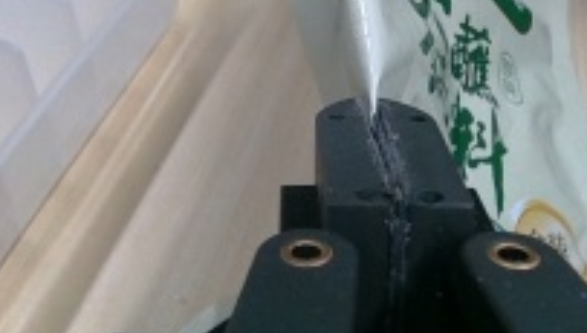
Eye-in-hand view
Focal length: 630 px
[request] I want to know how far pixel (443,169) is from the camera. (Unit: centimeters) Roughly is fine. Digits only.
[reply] 9
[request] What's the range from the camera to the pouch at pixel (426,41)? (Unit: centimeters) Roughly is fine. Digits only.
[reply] 14
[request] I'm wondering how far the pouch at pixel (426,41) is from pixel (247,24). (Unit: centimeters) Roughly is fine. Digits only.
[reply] 16
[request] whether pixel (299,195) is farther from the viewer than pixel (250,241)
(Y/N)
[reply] N
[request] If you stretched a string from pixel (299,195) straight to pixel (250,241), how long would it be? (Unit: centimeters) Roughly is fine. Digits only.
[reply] 13
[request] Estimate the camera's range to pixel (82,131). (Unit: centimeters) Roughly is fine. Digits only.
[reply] 23
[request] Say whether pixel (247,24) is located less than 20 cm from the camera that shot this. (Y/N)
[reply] N
